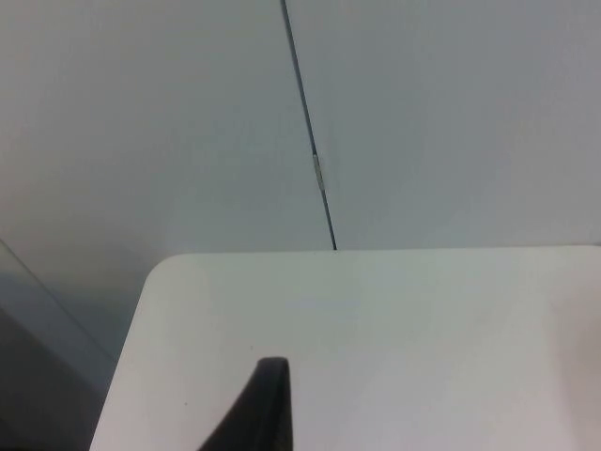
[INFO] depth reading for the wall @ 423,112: 48 centimetres.
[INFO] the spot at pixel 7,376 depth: 101 centimetres.
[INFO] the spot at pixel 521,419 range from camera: 48 centimetres.
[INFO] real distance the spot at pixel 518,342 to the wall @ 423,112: 23 centimetres.
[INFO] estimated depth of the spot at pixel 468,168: 52 centimetres.
